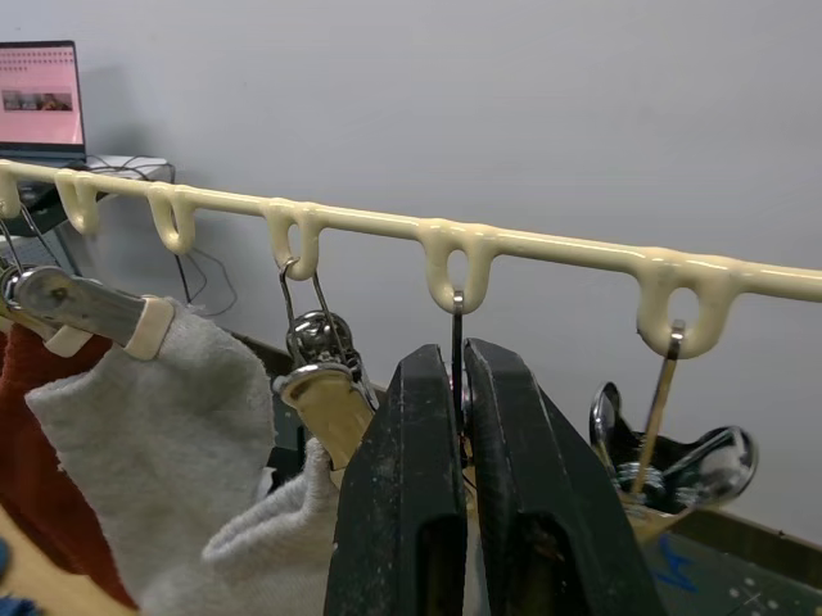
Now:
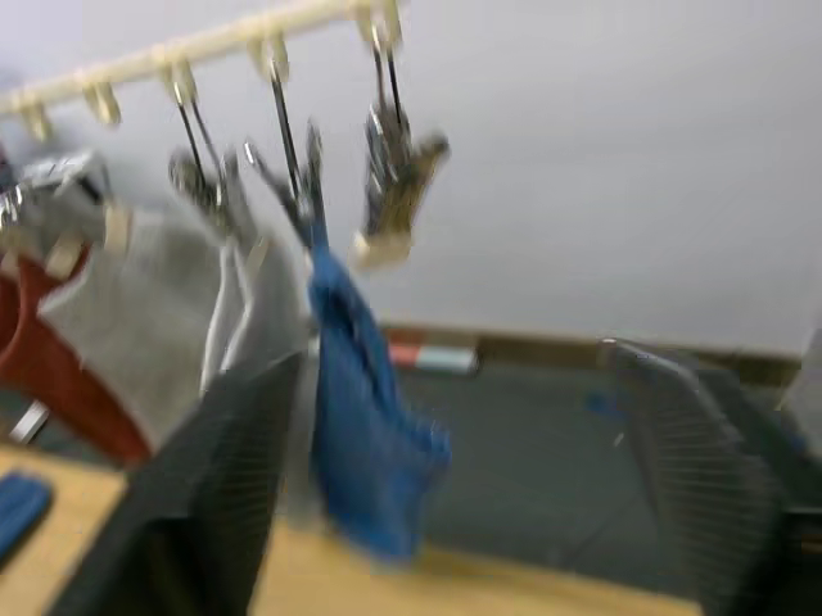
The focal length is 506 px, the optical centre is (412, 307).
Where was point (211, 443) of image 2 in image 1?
on the gripper
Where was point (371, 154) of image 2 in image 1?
moved
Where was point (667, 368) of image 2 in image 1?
on the gripper
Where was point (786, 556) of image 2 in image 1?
on the gripper
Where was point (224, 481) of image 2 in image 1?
on the gripper
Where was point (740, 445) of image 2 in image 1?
on the gripper
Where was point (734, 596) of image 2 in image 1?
on the gripper
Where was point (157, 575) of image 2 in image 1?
on the gripper
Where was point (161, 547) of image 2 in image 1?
on the gripper
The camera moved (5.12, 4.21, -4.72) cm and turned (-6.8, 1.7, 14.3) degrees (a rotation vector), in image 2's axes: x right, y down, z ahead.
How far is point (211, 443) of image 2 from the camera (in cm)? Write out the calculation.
Match in image 1: it moves with the camera, so can't triangulate
Estimated depth ≈ 6.8 cm
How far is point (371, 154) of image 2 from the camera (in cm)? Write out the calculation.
Match in image 1: it moved, so can't triangulate
Estimated depth ≈ 21.7 cm
